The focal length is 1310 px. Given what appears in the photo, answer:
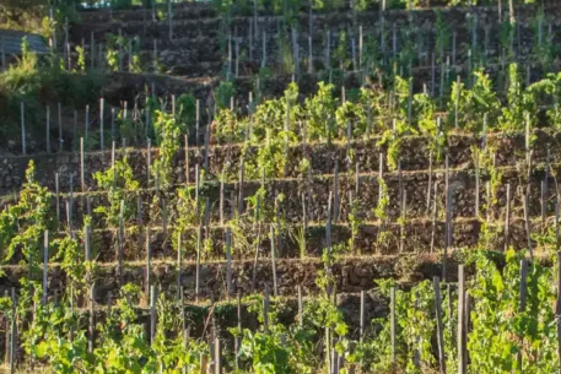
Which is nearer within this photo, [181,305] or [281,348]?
[281,348]

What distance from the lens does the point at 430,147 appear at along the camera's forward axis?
2329cm

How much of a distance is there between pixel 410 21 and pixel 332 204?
11953mm

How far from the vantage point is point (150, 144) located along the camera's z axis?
25.8 metres

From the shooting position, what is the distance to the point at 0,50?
33474 mm

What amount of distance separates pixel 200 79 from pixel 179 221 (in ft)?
28.8

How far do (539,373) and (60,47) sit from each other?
2425 cm

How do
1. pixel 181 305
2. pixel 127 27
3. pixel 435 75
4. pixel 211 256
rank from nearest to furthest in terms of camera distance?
pixel 181 305 < pixel 211 256 < pixel 435 75 < pixel 127 27

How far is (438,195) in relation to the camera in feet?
73.2

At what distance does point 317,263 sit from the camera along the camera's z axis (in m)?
20.8

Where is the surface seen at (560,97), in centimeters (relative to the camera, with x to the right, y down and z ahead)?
(570, -183, 2641)

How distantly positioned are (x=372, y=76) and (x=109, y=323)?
13.0 meters

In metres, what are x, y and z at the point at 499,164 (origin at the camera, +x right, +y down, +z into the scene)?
(3.91, -0.40, 23.22)

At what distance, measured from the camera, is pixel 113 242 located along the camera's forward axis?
22.6 m

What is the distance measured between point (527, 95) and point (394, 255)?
15.9ft

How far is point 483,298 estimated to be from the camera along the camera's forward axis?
493 inches

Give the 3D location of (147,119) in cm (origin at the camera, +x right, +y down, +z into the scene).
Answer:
(-272, -138, 2732)

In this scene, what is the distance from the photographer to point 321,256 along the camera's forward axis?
21245 mm

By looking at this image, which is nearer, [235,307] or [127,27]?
[235,307]

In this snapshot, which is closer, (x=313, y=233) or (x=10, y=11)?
(x=313, y=233)

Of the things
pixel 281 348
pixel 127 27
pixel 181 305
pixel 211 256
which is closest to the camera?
pixel 281 348

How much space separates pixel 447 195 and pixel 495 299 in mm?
7648

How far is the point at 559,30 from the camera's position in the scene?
32.1 meters
